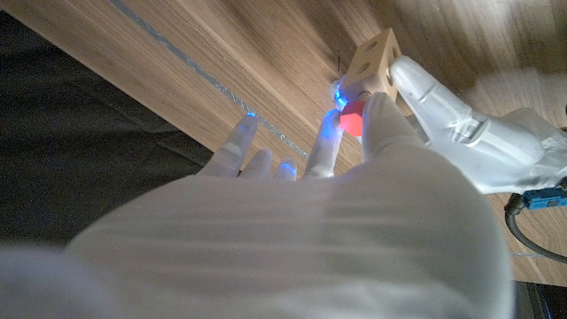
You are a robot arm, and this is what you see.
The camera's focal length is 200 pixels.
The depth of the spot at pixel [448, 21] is 19.9 centimeters.
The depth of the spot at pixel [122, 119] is 48.1 centimeters.
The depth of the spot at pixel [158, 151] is 50.9 centimeters.
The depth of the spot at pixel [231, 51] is 30.4 centimeters.
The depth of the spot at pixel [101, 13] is 32.5 centimeters.
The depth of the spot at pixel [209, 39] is 30.0 centimeters.
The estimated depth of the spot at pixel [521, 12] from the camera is 17.9 centimeters.
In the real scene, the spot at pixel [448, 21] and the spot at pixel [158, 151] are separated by 59.5 centimeters, point to point.
